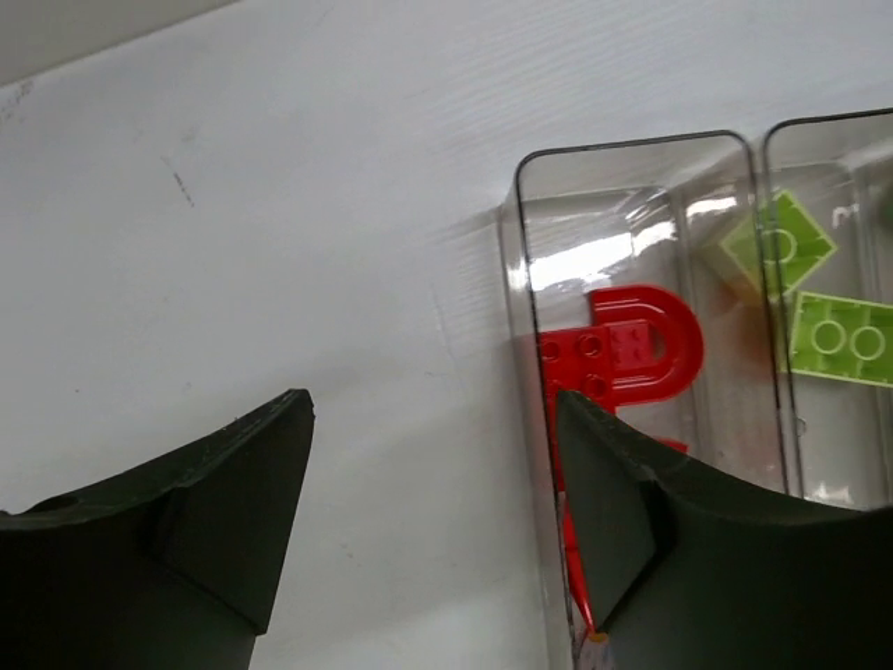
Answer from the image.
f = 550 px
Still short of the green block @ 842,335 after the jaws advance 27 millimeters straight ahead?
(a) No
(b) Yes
b
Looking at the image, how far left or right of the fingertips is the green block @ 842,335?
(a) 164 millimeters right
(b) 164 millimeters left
a
